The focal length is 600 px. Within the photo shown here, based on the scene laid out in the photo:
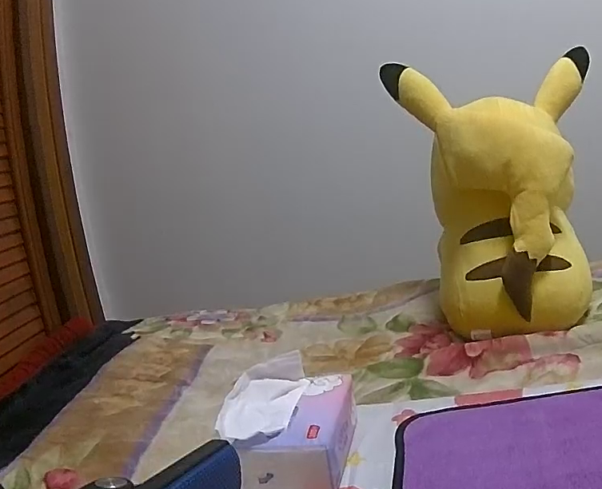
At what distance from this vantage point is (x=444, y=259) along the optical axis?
3.000 feet

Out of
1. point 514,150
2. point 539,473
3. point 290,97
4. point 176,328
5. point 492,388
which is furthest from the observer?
point 290,97

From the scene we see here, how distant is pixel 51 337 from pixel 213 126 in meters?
1.105

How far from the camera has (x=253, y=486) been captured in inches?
19.60

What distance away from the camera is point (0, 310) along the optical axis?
0.865m

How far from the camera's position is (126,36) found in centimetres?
191.9

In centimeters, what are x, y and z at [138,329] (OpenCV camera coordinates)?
(-31.5, 15.4, 110.7)

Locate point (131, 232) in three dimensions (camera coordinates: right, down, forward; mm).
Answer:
(-602, -49, 2046)

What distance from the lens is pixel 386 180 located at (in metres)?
1.847

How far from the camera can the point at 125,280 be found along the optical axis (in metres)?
2.087

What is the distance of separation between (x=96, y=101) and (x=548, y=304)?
1.720m

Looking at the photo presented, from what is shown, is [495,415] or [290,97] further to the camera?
[290,97]

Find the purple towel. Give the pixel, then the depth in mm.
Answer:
(543, 467), 448 mm

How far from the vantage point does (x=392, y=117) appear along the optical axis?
1.809 meters

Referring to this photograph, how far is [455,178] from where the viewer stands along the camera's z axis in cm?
82.2

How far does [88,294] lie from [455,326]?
4.934 feet

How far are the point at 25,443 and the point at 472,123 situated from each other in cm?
72.9

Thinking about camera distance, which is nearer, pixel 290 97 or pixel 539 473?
pixel 539 473
